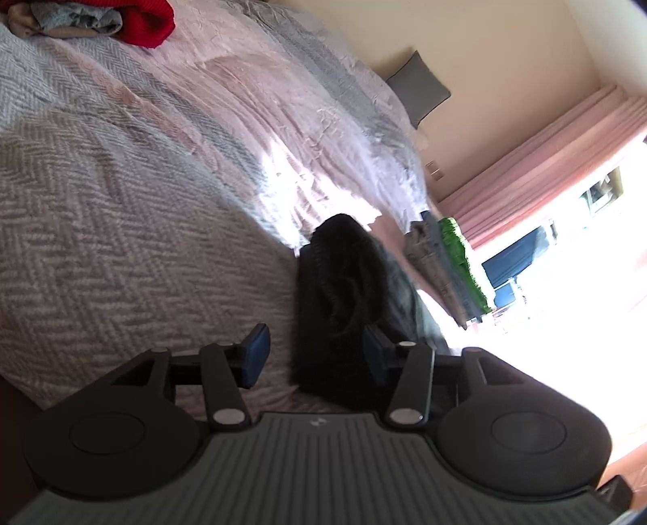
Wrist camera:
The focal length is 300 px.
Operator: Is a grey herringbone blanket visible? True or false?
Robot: True.
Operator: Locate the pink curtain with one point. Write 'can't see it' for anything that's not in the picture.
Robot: <538, 165>
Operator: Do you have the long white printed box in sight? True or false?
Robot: False.
